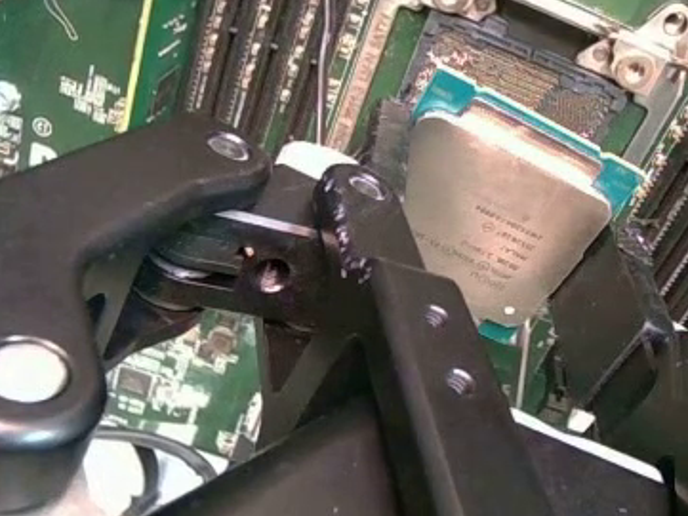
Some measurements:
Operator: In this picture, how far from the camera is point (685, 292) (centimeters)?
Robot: 20.0
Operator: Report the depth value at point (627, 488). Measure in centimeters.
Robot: 8.3
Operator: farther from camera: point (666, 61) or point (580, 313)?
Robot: point (666, 61)
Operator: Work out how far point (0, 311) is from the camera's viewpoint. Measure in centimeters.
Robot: 6.8
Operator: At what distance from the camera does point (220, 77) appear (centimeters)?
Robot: 18.9
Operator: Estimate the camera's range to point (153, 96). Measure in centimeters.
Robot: 17.5
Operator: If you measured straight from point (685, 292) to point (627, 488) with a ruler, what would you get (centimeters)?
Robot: 13.4
